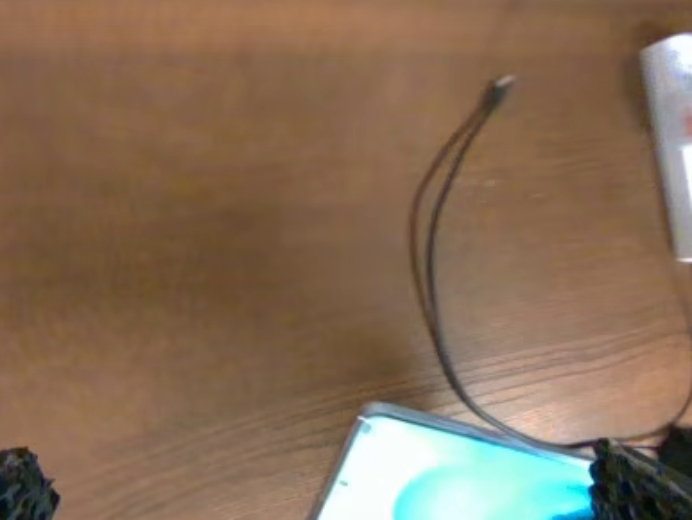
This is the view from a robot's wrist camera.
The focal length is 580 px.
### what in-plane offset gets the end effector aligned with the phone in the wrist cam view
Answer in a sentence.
For the TCP to aim directly at the phone, the required in-plane correction is 4.9 cm right and 10.6 cm down.

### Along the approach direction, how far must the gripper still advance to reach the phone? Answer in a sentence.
Only counting the approach direction, the phone is forward of the fingertip plane by 9.3 cm.

